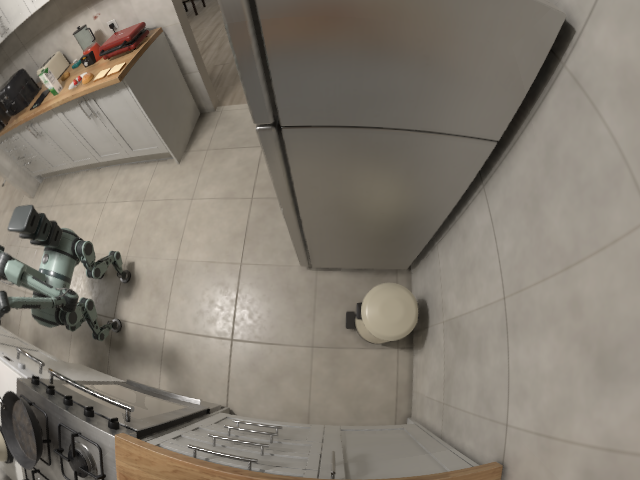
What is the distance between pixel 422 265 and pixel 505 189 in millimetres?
785

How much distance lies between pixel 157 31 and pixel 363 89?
1836 millimetres

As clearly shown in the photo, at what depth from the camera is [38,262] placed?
67.05 inches

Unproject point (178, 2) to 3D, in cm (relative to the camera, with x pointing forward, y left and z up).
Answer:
(127.0, 95.1, 159.6)

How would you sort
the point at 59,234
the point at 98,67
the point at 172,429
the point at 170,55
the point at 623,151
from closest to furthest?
the point at 623,151 < the point at 172,429 < the point at 59,234 < the point at 98,67 < the point at 170,55

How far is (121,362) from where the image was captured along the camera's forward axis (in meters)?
1.396

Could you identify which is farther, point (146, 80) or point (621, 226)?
point (146, 80)

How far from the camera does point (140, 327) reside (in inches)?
58.62

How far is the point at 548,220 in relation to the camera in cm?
44.7

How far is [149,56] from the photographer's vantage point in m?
1.346

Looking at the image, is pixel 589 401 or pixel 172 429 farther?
pixel 172 429

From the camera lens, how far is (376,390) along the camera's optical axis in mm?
1324

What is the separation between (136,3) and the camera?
1143 millimetres

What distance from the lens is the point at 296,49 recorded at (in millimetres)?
422

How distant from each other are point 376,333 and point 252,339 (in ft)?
2.347

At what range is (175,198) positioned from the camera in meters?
1.847

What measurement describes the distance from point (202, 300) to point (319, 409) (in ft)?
2.957

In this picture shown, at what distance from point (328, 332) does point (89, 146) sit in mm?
2286

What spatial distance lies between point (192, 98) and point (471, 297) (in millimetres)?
2399

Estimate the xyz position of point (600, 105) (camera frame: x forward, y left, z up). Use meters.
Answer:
(0.264, -0.459, 0.220)

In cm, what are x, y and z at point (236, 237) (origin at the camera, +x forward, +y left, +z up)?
(170.2, 51.4, 1.5)

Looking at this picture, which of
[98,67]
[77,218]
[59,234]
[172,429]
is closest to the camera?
[172,429]

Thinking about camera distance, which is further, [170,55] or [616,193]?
[170,55]
